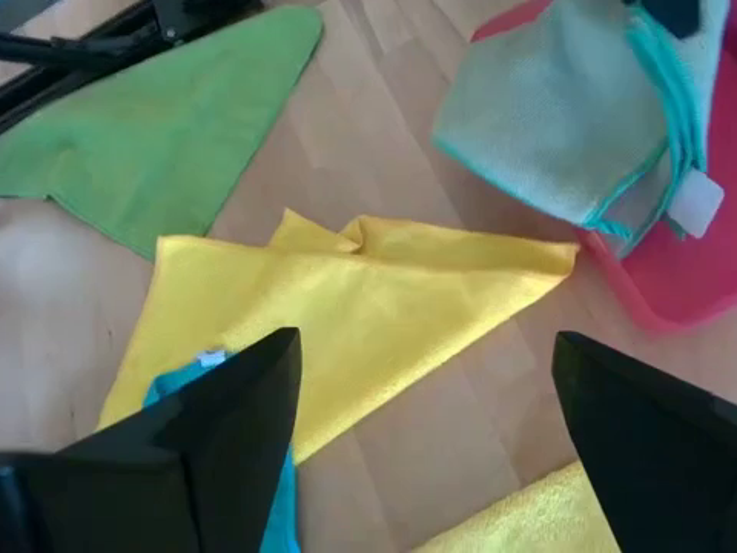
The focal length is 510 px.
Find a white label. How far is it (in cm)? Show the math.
Location: (696, 205)
Opposite edges: (677, 193), (714, 213)
Size in the image = √((714 − 677)² + (213 − 193)²) = 42 px
True size ≈ 2.2 cm
Depth = focal length × true size / size in the image = 510 × 2.2 / 42 = 26.7 cm
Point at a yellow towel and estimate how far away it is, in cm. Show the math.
Location: (392, 289)
Opposite edges: (324, 445), (354, 221)
Size in the image = √((354 − 324)² + (445 − 221)²) = 226 px
True size ≈ 17.7 cm
Depth = focal length × true size / size in the image = 510 × 17.7 / 226 = 39.9 cm
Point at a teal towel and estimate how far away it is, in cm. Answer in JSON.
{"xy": [283, 519], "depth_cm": 34.7}
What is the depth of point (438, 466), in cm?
34.4
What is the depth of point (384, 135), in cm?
44.7
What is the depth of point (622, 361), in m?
0.090
